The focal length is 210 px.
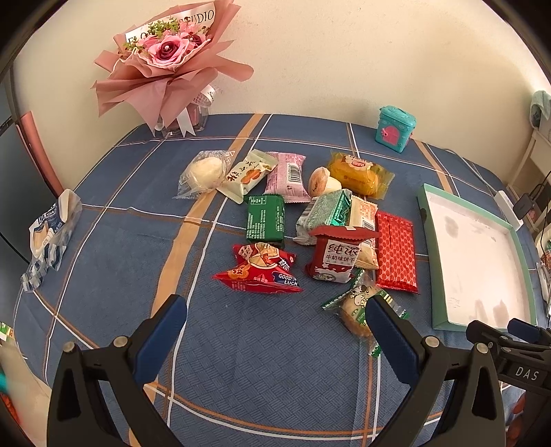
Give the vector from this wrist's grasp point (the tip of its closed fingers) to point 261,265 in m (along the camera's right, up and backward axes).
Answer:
(-0.010, 0.010, -0.047)

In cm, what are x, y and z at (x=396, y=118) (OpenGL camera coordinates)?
(25.5, 24.7, -33.6)

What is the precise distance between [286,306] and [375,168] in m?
0.226

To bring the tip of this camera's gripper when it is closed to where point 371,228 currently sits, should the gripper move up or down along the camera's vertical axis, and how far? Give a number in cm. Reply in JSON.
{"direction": "up", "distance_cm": 4.4}

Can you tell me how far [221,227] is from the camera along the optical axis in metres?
0.264

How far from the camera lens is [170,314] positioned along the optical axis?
0.082m

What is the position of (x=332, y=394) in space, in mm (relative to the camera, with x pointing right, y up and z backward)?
(53, -146, -150)

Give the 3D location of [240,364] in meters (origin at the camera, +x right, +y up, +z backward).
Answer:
(-0.031, -0.119, -0.170)

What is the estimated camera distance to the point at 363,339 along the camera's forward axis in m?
0.180

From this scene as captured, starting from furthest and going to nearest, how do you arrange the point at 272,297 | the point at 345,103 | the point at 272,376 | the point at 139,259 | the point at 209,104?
the point at 345,103 > the point at 209,104 > the point at 139,259 > the point at 272,297 > the point at 272,376

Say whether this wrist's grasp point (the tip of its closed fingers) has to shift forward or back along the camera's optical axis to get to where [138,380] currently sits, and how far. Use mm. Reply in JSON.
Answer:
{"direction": "back", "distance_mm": 82}

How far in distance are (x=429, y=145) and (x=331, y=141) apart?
0.332 metres

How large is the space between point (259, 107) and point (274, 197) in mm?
363

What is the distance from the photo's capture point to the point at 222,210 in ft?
0.924

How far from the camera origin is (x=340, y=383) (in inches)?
6.14

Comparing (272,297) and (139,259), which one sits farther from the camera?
(139,259)

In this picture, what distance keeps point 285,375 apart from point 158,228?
0.792 ft

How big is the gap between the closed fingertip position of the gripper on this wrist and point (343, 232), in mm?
82

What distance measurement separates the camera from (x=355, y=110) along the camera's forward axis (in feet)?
1.442

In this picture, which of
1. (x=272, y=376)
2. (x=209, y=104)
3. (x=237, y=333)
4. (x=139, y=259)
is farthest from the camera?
(x=209, y=104)

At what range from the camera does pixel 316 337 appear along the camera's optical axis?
18.5 centimetres

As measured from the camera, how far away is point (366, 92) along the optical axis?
1.298 feet

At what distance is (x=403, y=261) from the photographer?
222 millimetres

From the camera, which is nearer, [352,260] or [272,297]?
[352,260]

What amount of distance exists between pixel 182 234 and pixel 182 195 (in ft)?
0.199

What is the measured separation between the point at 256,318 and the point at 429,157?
51.7 cm

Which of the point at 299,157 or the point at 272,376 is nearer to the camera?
the point at 272,376
